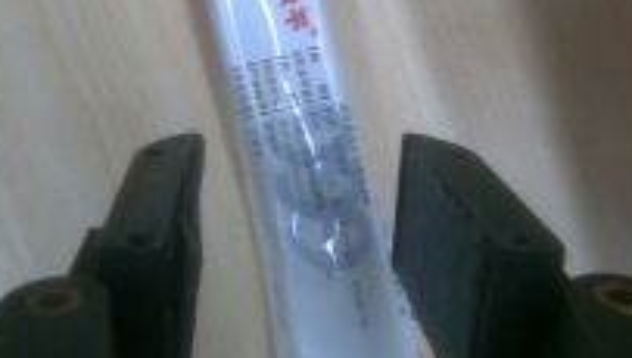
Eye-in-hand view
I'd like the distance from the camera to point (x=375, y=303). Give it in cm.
Close to 14.1 cm.

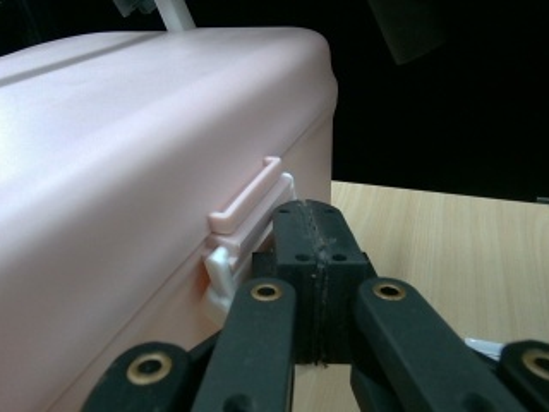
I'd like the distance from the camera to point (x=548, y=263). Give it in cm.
Close to 24.2 cm.

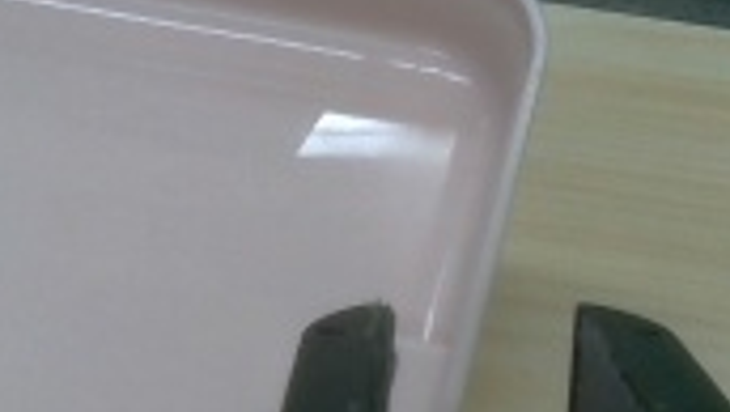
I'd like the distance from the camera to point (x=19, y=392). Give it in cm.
Close to 18.1 cm.

